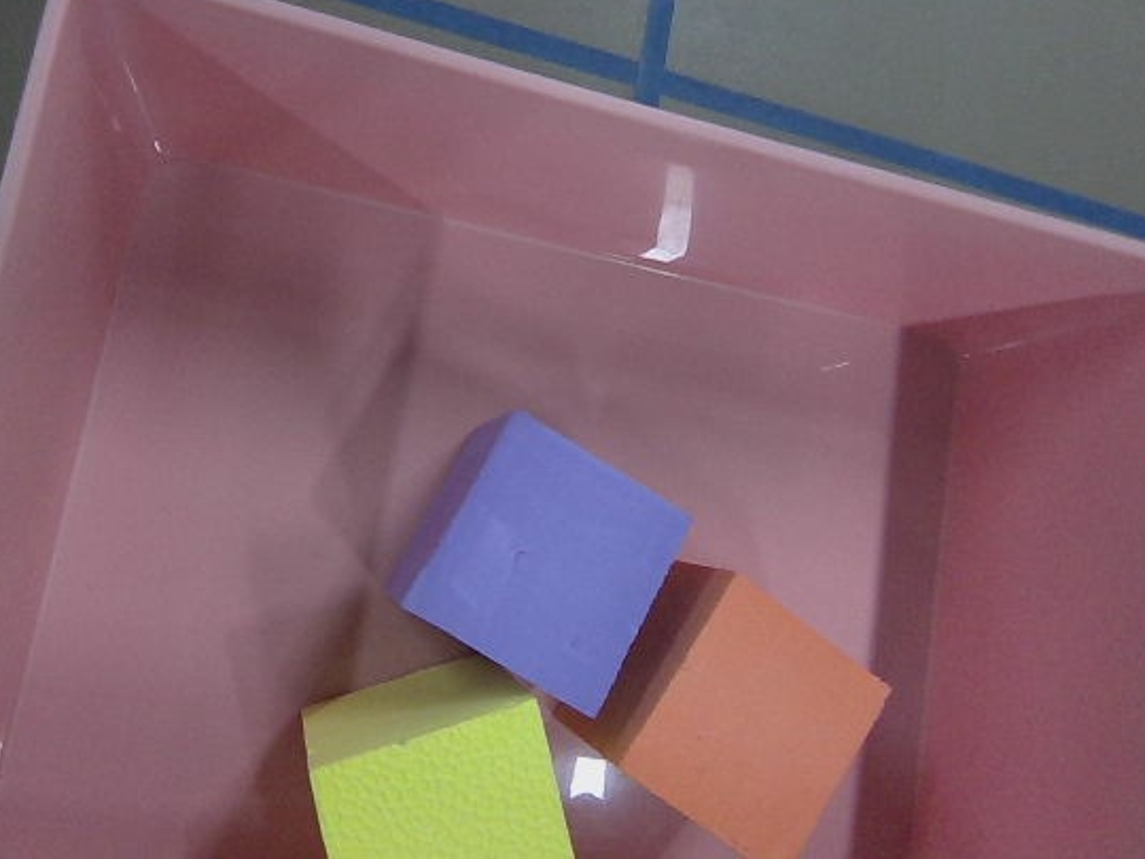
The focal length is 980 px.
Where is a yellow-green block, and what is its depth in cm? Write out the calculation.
Position in the image: (429, 762)
Edges: (317, 802), (547, 751)
Size in pixels = sqrt((547 - 317)^2 + (802 - 751)^2) = 236 px
Physical size ≈ 5.9 cm
Depth = focal length * physical size / size in pixels = 980 * 5.9 / 236 = 24.5 cm
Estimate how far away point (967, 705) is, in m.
0.342
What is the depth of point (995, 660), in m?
0.335
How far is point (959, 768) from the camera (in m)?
0.339
